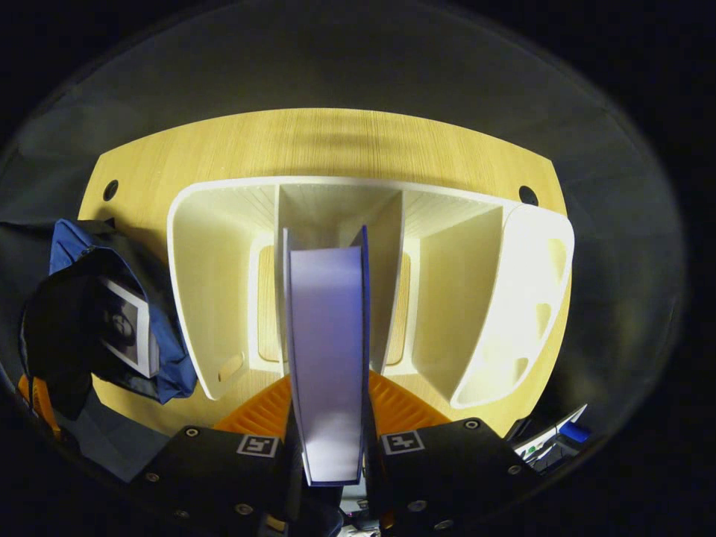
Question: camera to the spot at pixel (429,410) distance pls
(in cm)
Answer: About 9.0 cm.

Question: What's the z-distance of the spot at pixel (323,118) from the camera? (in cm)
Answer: It's 32.4 cm away.

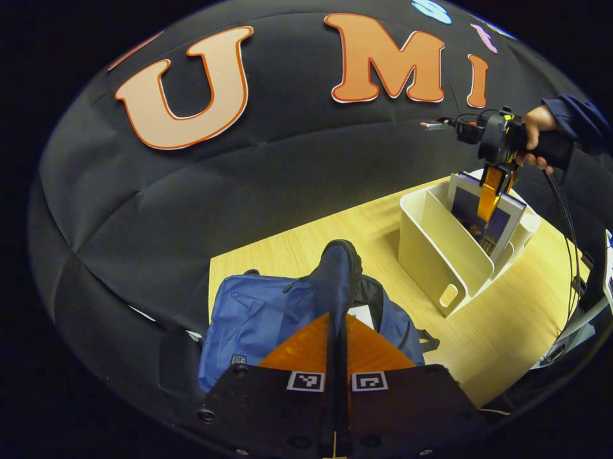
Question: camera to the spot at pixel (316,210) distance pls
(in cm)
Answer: About 64.9 cm.

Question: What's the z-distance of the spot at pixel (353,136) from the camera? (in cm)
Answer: It's 46.6 cm away.

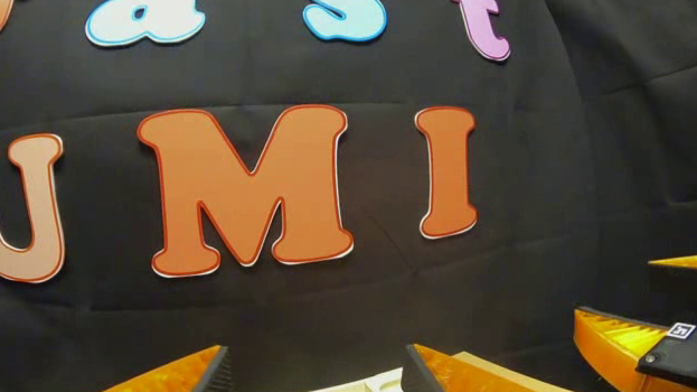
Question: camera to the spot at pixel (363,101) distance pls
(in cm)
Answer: About 68.3 cm.

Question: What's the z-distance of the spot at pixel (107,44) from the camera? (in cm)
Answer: It's 49.0 cm away.

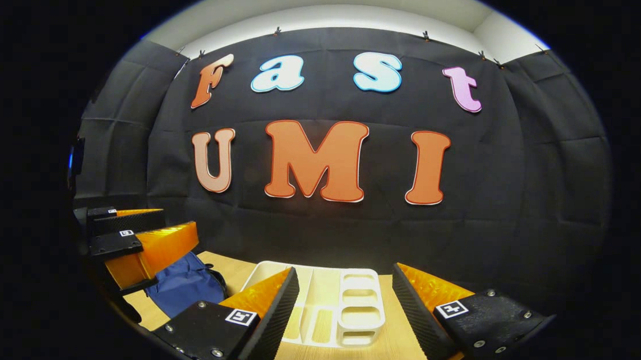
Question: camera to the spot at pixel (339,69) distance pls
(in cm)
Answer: About 62.1 cm.

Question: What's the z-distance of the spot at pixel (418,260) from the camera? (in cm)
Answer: It's 62.9 cm away.

